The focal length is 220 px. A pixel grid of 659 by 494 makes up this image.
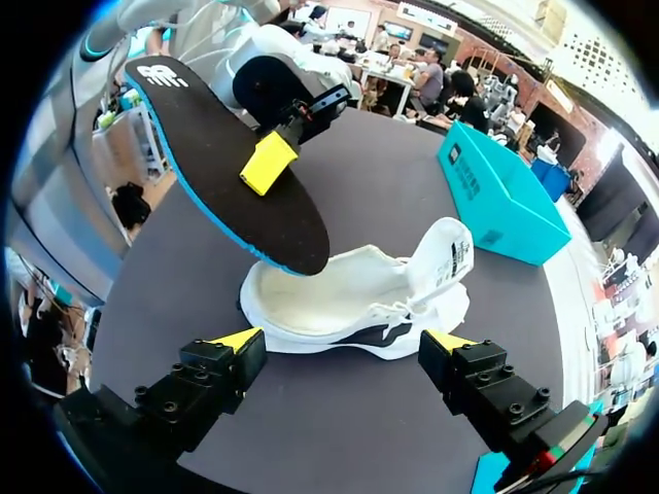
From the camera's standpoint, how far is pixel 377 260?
0.205 meters

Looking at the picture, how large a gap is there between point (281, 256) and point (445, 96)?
2.782m

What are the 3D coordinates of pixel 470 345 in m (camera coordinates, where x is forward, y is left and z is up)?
(0.073, -0.052, -0.038)

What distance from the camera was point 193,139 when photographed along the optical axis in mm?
91

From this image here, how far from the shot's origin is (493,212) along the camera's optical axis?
328 mm

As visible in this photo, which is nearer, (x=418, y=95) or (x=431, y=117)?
(x=431, y=117)

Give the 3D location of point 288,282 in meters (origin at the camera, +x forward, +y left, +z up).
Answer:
(0.204, 0.053, -0.028)

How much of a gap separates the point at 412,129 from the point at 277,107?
699mm

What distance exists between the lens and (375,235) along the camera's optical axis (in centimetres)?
36.3

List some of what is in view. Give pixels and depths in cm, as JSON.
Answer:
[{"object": "shoe", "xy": [360, 298], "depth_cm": 22.6}, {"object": "insole", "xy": [228, 166], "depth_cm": 11.1}]

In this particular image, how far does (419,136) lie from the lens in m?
0.667

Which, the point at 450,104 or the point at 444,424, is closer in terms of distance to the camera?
the point at 444,424

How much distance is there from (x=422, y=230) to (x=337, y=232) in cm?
16.7

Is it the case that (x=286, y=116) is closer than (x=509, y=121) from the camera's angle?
Yes

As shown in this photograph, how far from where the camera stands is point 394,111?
2.187m

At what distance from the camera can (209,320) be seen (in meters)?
0.236

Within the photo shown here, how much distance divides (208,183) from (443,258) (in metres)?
0.191

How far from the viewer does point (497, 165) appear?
1.851ft
